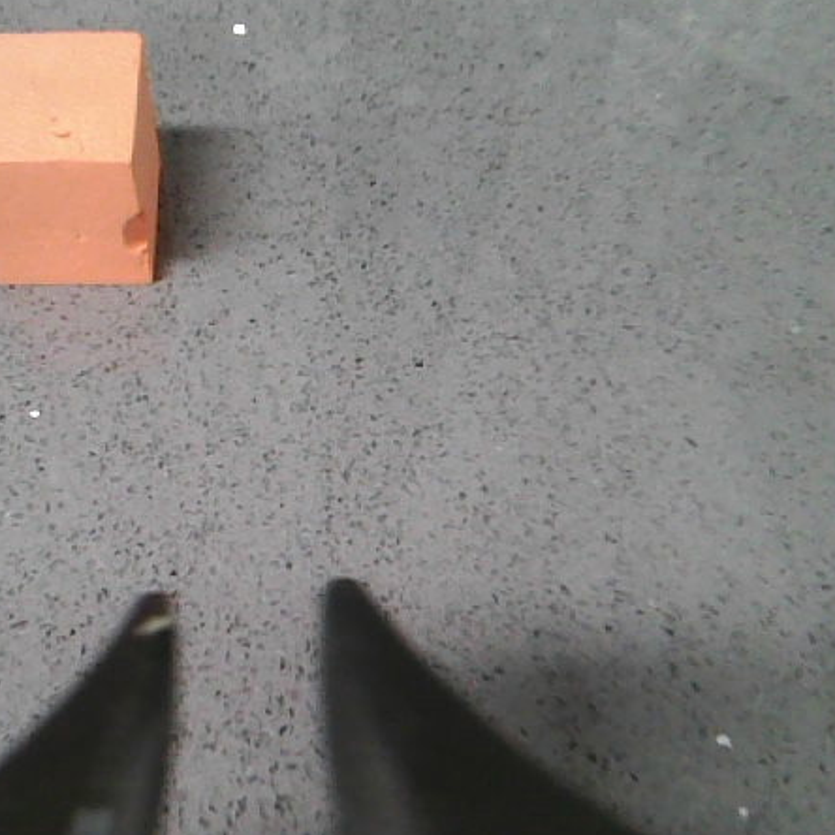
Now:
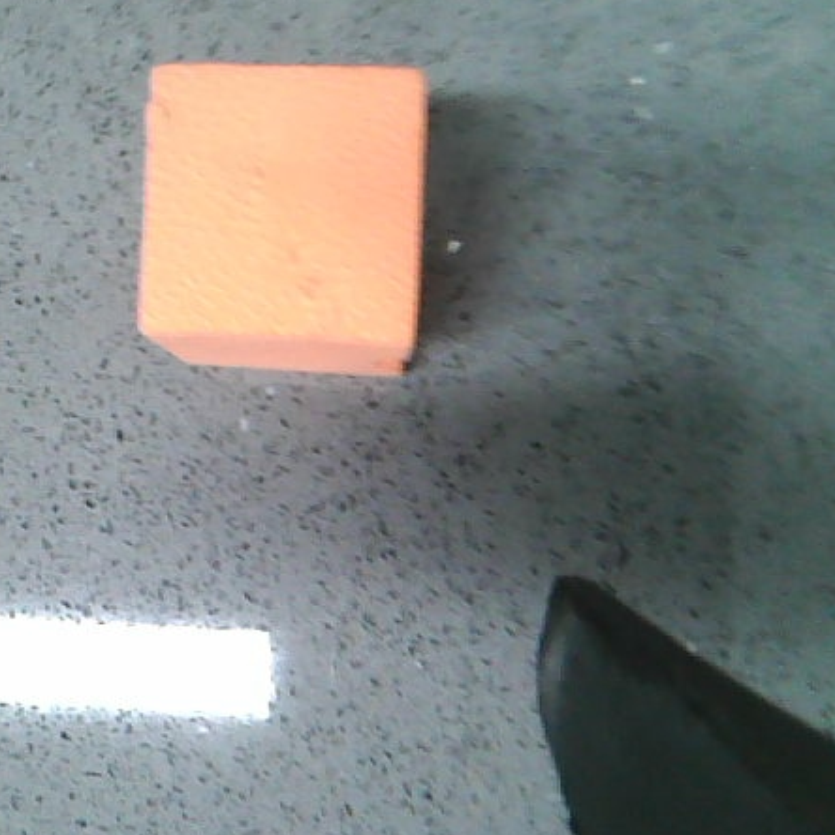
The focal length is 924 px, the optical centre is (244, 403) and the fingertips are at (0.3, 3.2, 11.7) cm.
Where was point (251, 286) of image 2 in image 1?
[22, 137]
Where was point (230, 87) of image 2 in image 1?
[17, 43]
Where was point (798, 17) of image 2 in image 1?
[406, 84]
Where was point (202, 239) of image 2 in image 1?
out of view
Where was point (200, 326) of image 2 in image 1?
out of view
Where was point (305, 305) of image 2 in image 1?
[59, 144]
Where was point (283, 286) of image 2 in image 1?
[45, 135]
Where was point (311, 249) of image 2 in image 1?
[65, 117]
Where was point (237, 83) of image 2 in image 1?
[22, 41]
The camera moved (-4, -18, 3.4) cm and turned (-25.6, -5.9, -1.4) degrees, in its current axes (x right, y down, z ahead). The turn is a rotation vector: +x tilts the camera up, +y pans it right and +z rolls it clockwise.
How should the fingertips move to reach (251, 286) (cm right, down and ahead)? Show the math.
Match in image 1: (22, 137)
Lens distortion: small
Corrected for the turn = (22, 137) rotated by (25.6, 5.9, 1.4) degrees = (88, -412)
Disparity in y = -412 − 286 = -698 px
Pixels from centre = -412 − 403 = -815 px
Depth = (focal length × move down − pixels from centre × move ahead) ÷ disparity = (924 × (-18) − (-815) × 3.4) ÷ (-698) = (-16632 − (-2771)) ÷ (-698) = -13861 ÷ (-698) = 19.9 cm
Right of the camera = (x − centre x) × depth ÷ focal length = (251 − 244) × 19.9 ÷ 924 = 0.2 cm
Down from the camera = (y − centre y) × depth ÷ focal length = (286 − 403) × 19.9 ÷ 924 = -2.5 cm
Offset = (right, down, depth) − fingertips = (0.2, -2.5, 19.9) − (0.3, 3.2, 11.7) = (-0.1, -5.7, 8.2) cm
If I closed now, would that point be between the fingertips? no
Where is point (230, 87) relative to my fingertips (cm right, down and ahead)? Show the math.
Match in image 1: (17, 43)
Lens distortion: small
Corrected for the turn = (17, 43) rotated by (25.6, 5.9, 1.4) degrees = (73, -572)
Disparity in y = -572 − 87 = -659 px
Pixels from centre = -572 − 403 = -975 px
Depth = (focal length × move down − pixels from centre × move ahead) ÷ disparity = (924 × (-18) − (-975) × 3.4) ÷ (-659) = (-16632 − (-3315)) ÷ (-659) = -13317 ÷ (-659) = 20.2 cm
Right of the camera = (x − centre x) × depth ÷ focal length = (230 − 244) × 20.2 ÷ 924 = -0.3 cm
Down from the camera = (y − centre y) × depth ÷ focal length = (87 − 403) × 20.2 ÷ 924 = -6.9 cm
Offset = (right, down, depth) − fingertips = (-0.3, -6.9, 20.2) − (0.3, 3.2, 11.7) = (-0.6, -10.1, 8.5) cm
If I closed now, would that point be between the fingertips? no
